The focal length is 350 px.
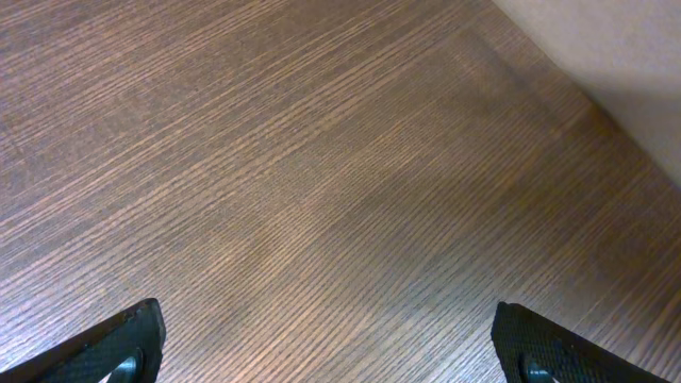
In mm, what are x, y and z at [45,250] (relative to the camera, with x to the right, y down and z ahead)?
(-153, 32, 179)

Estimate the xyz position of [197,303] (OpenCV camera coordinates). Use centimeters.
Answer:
(-7.4, 6.0, 18.2)

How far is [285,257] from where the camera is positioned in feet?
0.639

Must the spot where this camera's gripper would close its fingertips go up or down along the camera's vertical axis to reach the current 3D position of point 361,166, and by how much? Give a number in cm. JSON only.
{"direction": "up", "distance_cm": 5.0}

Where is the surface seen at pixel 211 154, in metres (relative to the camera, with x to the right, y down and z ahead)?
(-0.075, -0.021, 0.205)

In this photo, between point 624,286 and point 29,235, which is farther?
point 624,286

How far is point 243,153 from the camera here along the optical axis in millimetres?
208

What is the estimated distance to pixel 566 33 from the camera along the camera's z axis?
24.2cm

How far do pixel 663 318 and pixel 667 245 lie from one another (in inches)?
1.95

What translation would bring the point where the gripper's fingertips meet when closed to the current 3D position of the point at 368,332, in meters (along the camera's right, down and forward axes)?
(0.017, 0.044, 0.095)

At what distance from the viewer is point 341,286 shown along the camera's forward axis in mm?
194

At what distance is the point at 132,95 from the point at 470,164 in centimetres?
21.7

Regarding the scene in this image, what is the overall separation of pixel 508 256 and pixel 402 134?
10.1 cm

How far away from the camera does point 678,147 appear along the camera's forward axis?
0.231m

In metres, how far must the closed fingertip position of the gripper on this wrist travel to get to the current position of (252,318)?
0.105

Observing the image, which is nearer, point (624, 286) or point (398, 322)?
point (398, 322)

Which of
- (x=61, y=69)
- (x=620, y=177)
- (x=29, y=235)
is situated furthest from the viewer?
(x=620, y=177)

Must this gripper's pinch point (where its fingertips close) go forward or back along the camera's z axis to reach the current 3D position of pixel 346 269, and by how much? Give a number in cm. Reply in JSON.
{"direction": "forward", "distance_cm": 10.3}

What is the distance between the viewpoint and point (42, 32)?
21.1 cm

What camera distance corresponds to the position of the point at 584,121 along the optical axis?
25.0 cm

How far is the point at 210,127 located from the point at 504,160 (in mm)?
192

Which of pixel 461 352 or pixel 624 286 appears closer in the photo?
pixel 461 352

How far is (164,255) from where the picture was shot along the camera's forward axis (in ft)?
0.611

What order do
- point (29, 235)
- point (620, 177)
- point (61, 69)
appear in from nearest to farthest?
point (29, 235)
point (61, 69)
point (620, 177)

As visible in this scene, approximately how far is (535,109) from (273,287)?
21.8 cm

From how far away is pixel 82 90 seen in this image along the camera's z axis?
20.5cm

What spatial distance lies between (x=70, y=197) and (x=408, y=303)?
0.197 metres
